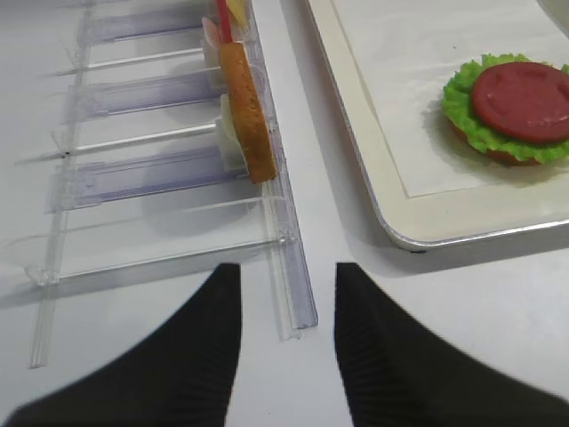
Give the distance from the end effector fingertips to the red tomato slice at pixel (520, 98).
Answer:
29.9 cm
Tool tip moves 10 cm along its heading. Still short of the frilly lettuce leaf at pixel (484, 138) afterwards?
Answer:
Yes
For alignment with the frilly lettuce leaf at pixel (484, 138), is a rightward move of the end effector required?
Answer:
Yes
